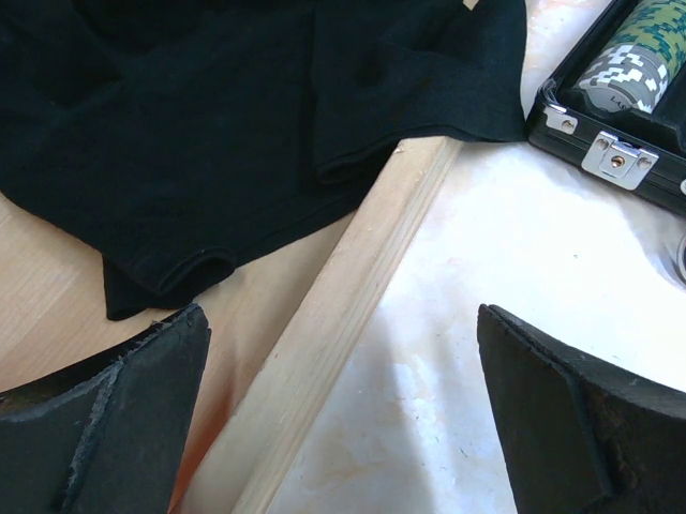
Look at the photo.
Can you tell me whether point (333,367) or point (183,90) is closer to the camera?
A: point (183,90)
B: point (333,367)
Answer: B
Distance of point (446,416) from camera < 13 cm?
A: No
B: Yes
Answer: A
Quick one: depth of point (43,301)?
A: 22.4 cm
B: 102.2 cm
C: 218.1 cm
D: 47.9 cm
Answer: A
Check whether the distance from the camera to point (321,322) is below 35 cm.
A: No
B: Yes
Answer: B
